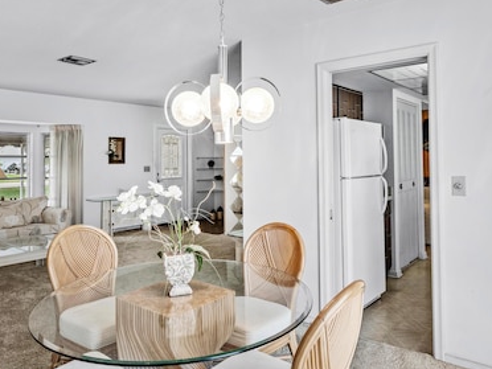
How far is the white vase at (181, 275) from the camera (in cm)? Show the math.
Endpoints: (179, 253), (179, 297)
Physical size ≈ 20.0 cm
Apparent size = 297 - 253 = 44 px
Focal length ≈ 420 px
Distance = focal length · physical size / apparent size = 420 · 20.0 / 44 = 190.9 cm
